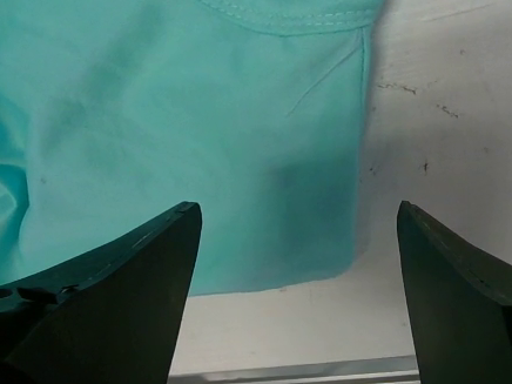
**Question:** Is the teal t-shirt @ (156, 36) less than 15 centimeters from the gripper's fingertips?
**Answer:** Yes.

